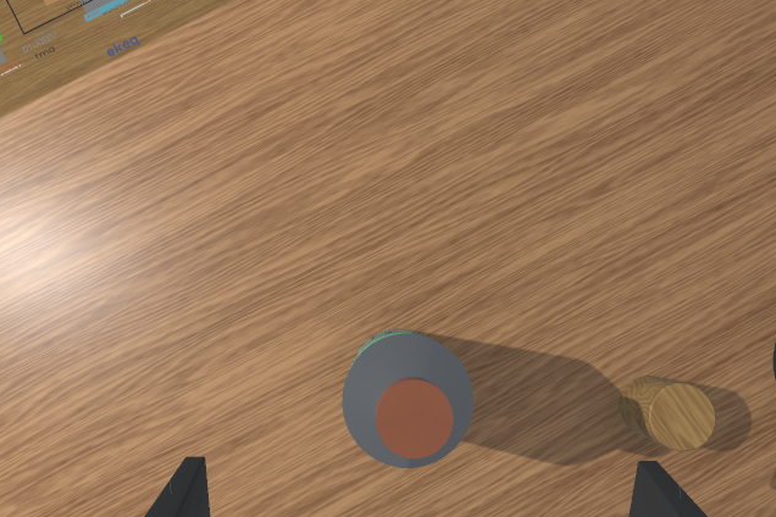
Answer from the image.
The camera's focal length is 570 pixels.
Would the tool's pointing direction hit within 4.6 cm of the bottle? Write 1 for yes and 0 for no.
1

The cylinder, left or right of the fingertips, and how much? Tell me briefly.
From here, 16.0 cm to the right.

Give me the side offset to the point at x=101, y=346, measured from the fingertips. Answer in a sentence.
It comes to 19.0 cm to the left.

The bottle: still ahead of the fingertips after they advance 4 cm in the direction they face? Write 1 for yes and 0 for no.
1

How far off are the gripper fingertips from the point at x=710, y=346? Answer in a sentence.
The fingertips are 33.5 cm from the point at x=710, y=346.

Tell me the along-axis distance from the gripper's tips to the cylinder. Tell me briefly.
About 19.4 cm.

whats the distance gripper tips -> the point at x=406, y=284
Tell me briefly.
26.5 cm from the fingertips.

